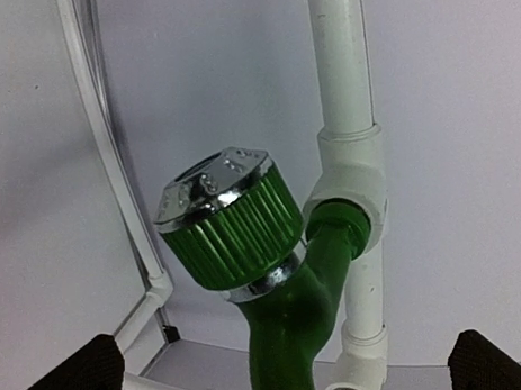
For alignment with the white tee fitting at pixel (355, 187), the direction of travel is right.
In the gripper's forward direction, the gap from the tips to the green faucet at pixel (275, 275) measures 1.9 centimeters.
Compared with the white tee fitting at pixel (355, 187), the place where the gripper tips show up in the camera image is lower.
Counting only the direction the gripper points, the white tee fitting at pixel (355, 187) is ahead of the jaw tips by 8.8 centimeters.
